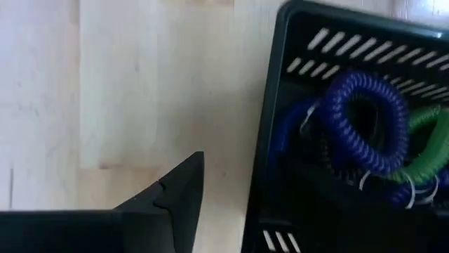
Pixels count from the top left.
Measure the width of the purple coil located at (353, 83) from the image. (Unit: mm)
Roughly 51 millimetres.
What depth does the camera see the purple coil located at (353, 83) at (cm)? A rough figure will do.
Roughly 11 centimetres.
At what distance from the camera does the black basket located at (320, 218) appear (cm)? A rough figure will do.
Roughly 7 centimetres.
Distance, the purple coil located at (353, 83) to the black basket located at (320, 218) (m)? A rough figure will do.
Roughly 0.07 metres.
